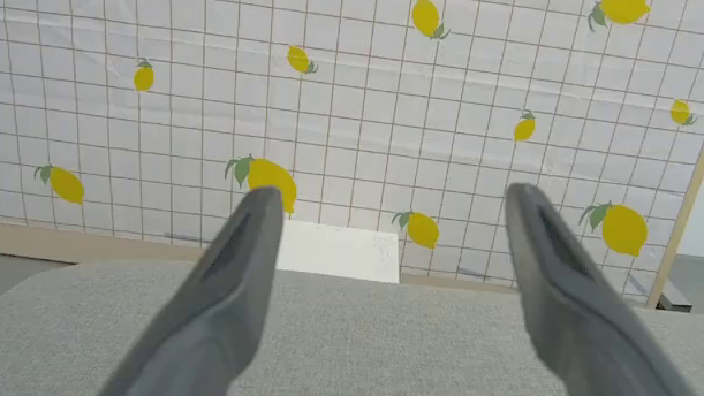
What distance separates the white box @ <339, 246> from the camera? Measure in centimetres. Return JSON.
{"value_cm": 91.6}
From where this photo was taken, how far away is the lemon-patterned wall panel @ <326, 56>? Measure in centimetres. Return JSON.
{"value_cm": 85.0}
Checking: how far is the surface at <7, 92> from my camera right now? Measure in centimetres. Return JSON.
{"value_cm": 89.9}
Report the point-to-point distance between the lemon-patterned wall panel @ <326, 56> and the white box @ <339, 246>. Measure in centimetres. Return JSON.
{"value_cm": 29.9}
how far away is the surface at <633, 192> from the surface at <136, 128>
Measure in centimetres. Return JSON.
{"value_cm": 81.2}
